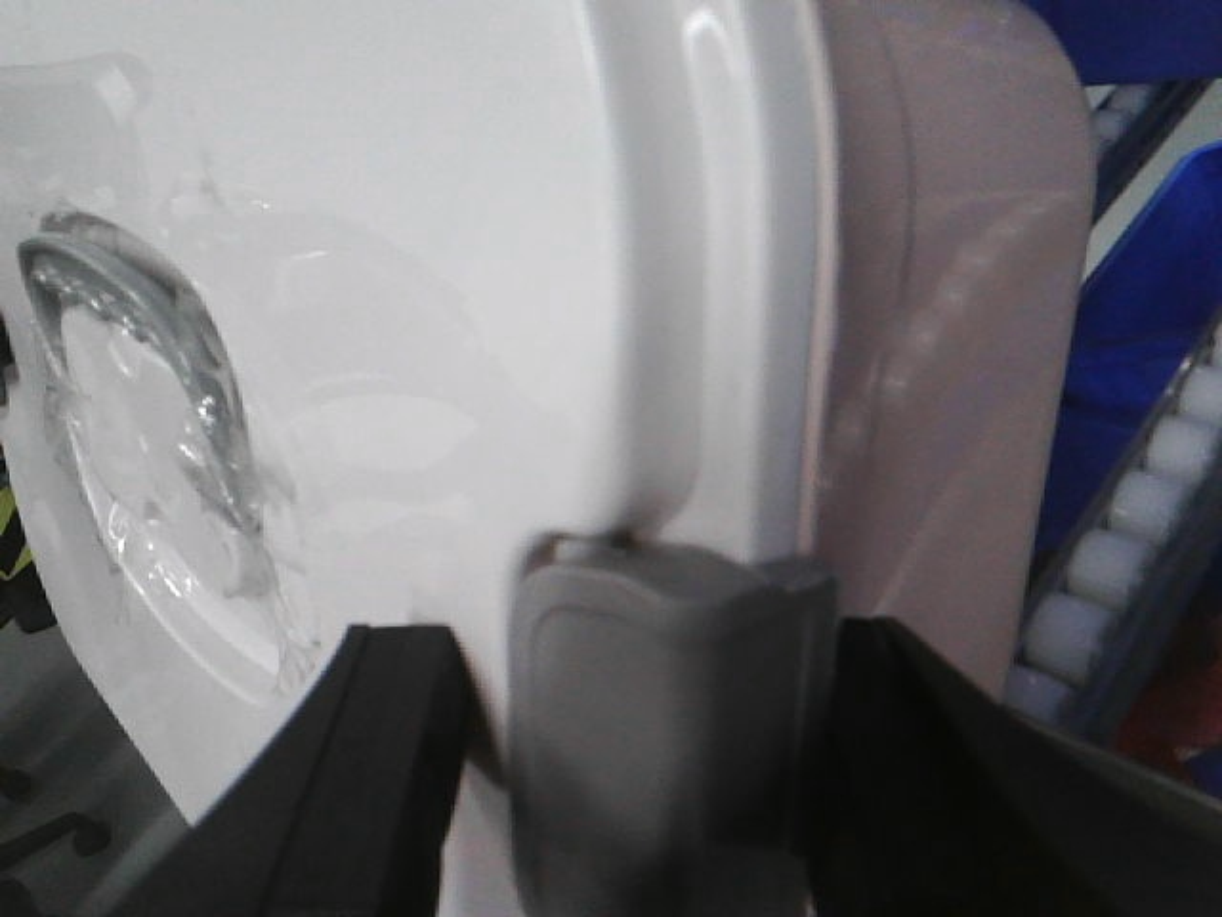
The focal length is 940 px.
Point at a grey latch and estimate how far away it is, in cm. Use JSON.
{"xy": [673, 667], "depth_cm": 8.3}
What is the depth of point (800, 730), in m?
0.093
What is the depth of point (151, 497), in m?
0.194
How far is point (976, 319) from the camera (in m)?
0.117
